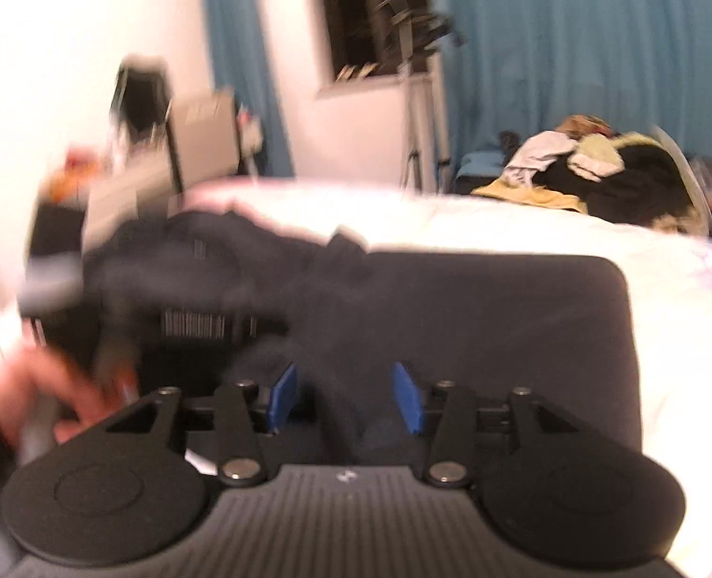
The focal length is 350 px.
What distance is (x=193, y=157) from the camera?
1159 mm

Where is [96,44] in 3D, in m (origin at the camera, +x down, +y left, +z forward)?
(-1.221, 1.279, 1.031)

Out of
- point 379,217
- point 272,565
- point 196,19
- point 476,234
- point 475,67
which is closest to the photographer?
point 272,565

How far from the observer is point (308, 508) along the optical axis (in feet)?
0.16

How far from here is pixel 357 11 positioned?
137.9cm

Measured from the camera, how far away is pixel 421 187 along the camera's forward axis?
1.39m

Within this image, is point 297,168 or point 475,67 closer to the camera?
point 475,67

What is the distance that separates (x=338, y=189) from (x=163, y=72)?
5.503ft

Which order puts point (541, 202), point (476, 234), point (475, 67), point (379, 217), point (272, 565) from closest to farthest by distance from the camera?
point (272, 565) → point (476, 234) → point (379, 217) → point (541, 202) → point (475, 67)

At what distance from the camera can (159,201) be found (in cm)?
132.3

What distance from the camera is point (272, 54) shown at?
1596 mm

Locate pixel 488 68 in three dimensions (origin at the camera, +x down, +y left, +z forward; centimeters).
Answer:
(-87.8, -53.5, 111.9)

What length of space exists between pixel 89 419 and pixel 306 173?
194.2 cm

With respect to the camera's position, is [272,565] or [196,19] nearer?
[272,565]

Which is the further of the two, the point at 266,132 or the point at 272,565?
the point at 266,132

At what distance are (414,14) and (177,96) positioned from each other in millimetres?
1384

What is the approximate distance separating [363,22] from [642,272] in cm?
176.7

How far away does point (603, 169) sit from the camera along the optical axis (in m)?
0.76

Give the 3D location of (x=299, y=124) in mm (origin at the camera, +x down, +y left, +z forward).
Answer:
(-922, 311, 1789)

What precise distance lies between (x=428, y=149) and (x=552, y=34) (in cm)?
73.7

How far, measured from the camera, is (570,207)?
825 mm

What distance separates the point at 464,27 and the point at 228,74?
4.411 feet

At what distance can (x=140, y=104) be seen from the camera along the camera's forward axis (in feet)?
4.52
